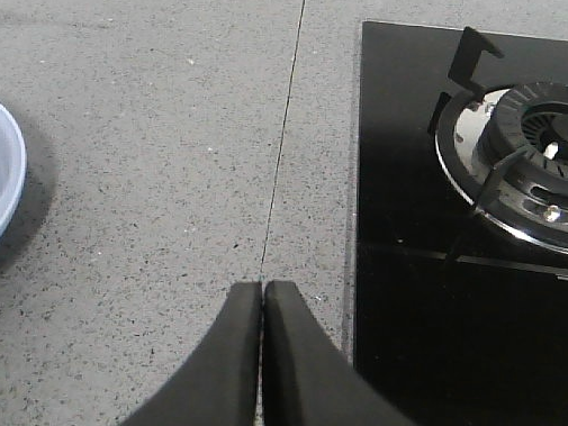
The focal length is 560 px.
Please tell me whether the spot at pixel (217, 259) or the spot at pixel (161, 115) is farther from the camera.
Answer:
the spot at pixel (161, 115)
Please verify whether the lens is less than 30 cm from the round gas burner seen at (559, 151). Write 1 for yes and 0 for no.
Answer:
0
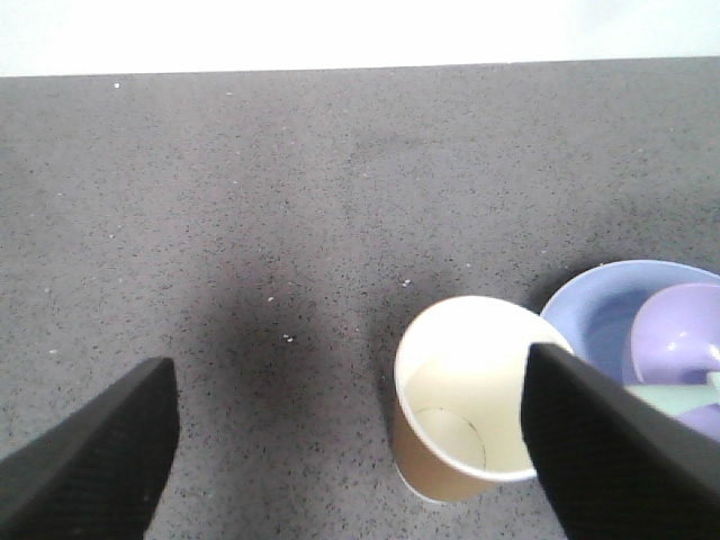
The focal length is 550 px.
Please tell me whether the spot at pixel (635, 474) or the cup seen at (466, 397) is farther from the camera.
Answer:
the cup seen at (466, 397)
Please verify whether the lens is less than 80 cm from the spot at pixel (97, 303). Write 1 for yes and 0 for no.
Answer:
1
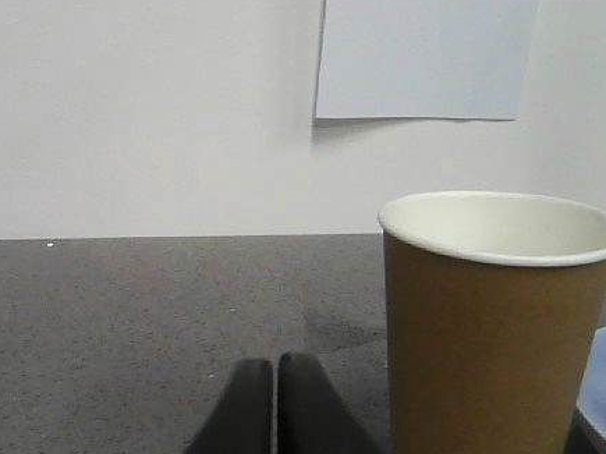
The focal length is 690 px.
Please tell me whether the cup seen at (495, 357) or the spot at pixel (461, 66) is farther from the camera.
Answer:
the spot at pixel (461, 66)
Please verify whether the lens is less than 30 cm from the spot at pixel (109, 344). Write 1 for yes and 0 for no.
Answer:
0
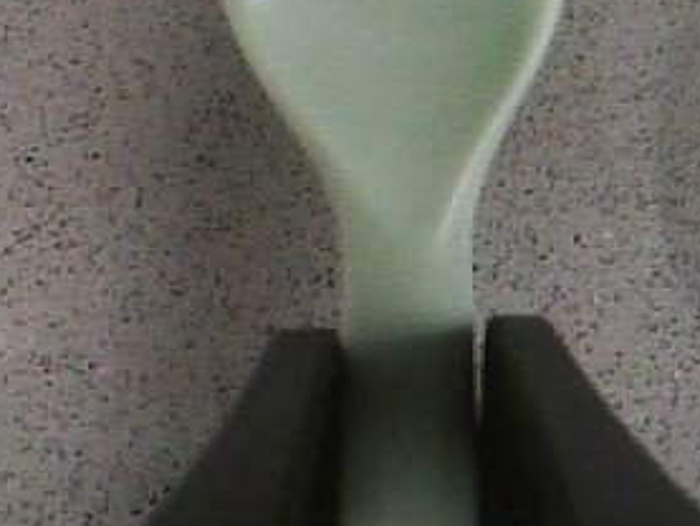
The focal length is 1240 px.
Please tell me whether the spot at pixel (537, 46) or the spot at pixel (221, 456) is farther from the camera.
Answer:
the spot at pixel (537, 46)
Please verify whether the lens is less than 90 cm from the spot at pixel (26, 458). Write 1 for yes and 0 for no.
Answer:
1
